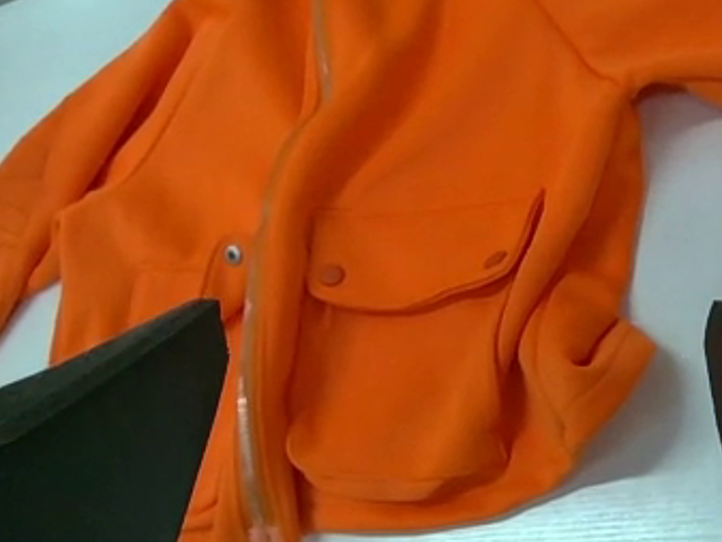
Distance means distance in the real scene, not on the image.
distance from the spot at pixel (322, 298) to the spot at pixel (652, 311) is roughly 0.211 metres
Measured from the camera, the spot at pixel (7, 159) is 0.779 metres away.
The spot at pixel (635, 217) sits 0.478 metres from the camera.
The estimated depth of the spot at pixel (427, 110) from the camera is 0.579 metres.
